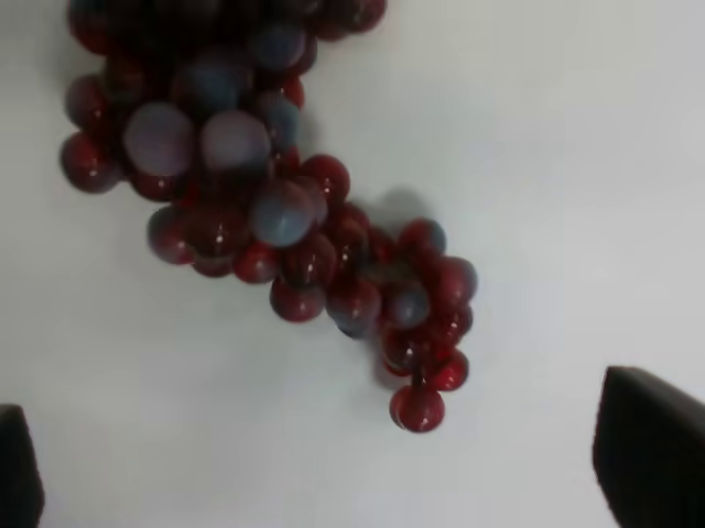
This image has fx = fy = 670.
(1) What's the camera's distance to pixel (x=501, y=469)?
a. 545 millimetres b. 311 millimetres c. 177 millimetres
Solution: b.
(2) Measure the straight-line distance from pixel (x=431, y=202) to pixel (x=389, y=340).
a. 34 millimetres b. 57 millimetres
Solution: b.
(3) From the viewpoint of this shot, is pixel (x=389, y=340) under 100 millimetres away?
a. No b. Yes
Solution: a.
(4) What's the distance to pixel (x=431, y=202) from the camera position?
a. 80 millimetres b. 264 millimetres c. 178 millimetres d. 119 millimetres
Solution: b.
